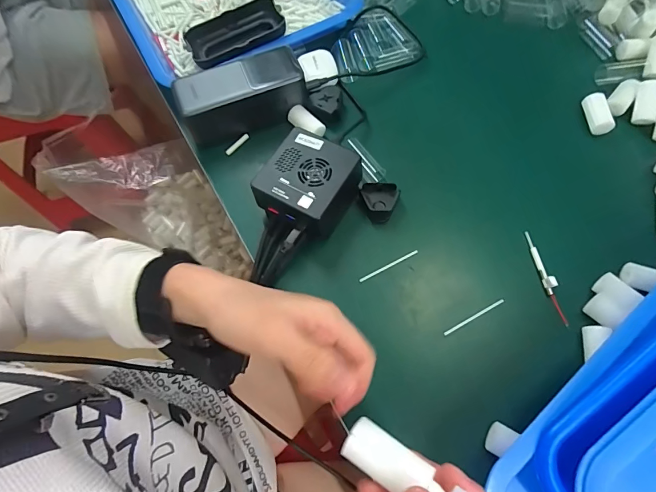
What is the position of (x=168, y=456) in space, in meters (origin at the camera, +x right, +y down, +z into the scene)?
(-0.123, 0.163, 0.293)

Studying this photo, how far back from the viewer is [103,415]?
0.25 metres

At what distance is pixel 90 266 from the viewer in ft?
0.87

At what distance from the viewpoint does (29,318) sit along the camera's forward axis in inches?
10.60

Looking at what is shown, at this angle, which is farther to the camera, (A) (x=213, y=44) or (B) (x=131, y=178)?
(B) (x=131, y=178)

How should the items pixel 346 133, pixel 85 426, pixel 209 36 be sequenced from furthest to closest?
pixel 209 36
pixel 346 133
pixel 85 426

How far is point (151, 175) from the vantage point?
0.74 metres

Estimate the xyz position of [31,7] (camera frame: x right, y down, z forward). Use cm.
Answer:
(-56.6, -45.7, 73.0)

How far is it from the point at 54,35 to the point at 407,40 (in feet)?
2.30

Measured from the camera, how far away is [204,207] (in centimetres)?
104.5

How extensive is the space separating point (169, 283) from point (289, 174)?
142mm

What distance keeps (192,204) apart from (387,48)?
0.76m

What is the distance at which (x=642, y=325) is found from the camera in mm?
247

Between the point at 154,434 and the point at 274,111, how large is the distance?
0.31 metres

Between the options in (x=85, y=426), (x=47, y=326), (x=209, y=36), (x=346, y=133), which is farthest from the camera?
(x=209, y=36)

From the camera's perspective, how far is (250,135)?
1.334ft

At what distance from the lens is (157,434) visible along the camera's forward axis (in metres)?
0.29

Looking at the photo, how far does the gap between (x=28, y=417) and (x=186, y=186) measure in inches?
36.75

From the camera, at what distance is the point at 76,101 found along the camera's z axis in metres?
0.78

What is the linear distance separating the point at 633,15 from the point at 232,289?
0.52 m

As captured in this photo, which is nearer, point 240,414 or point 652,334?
point 652,334

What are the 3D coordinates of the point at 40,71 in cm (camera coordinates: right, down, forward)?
(-56.4, -34.5, 75.2)
